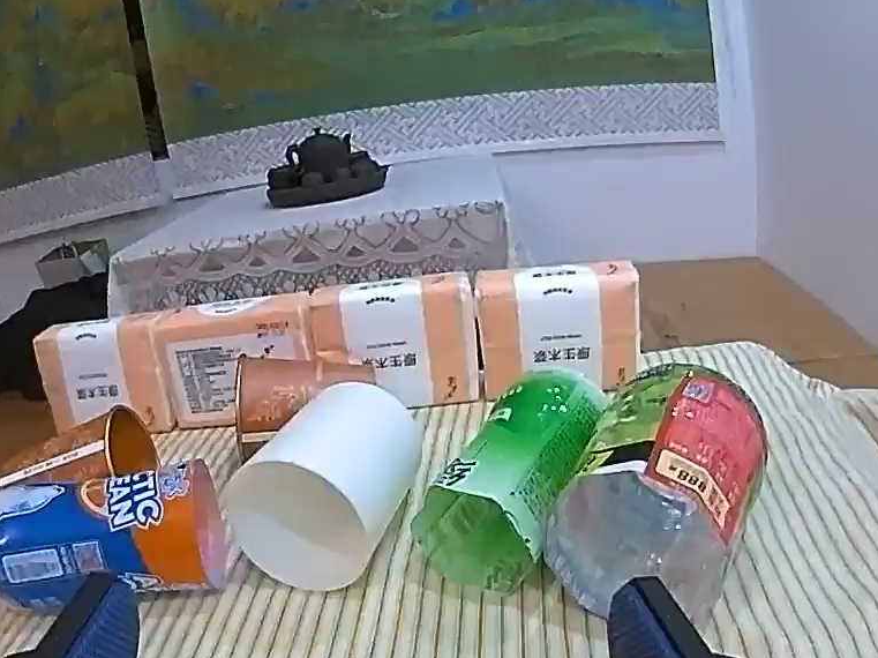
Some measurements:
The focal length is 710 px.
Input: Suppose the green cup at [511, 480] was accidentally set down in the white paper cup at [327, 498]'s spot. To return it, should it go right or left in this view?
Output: right
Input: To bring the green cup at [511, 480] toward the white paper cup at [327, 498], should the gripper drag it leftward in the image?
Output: yes
